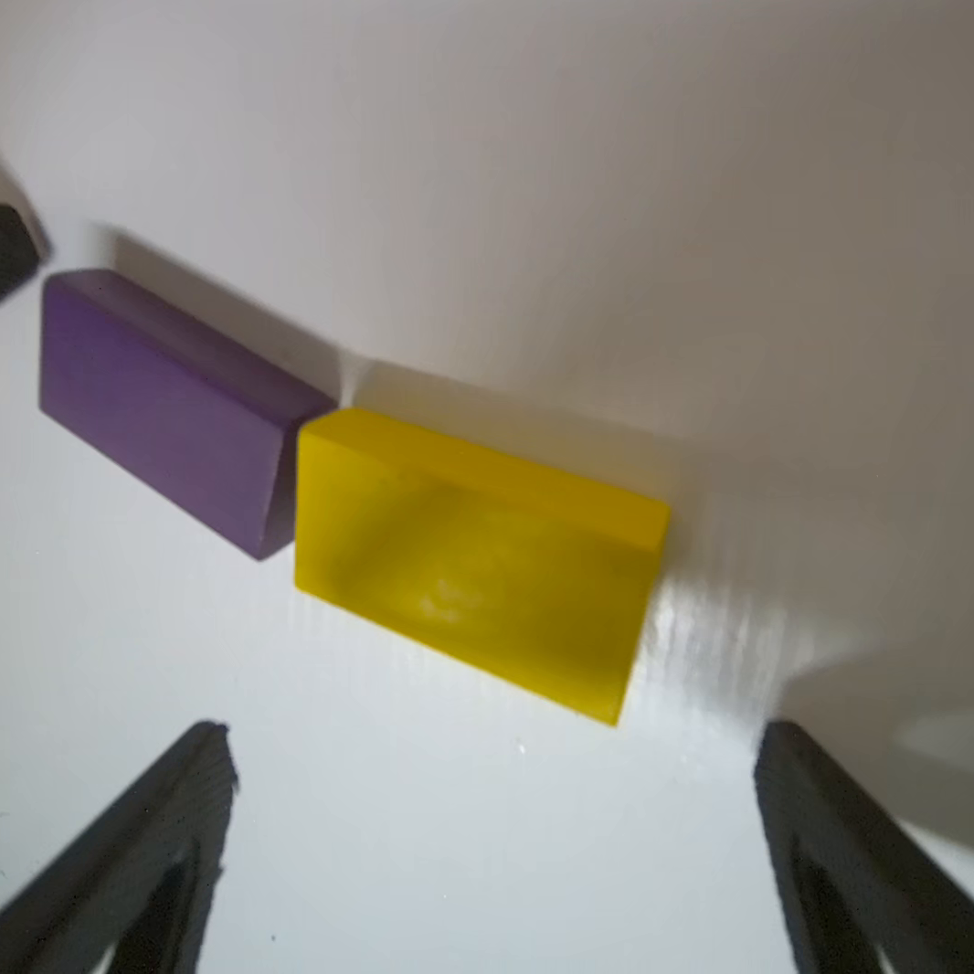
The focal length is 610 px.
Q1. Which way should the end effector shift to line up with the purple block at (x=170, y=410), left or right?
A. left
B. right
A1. A

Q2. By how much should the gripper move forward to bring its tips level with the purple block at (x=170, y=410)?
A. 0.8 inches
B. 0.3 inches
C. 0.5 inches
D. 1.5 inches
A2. D

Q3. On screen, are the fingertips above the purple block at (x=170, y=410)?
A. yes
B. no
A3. B

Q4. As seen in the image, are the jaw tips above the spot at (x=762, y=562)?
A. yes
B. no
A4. B

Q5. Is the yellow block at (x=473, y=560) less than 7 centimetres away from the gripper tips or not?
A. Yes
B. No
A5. A

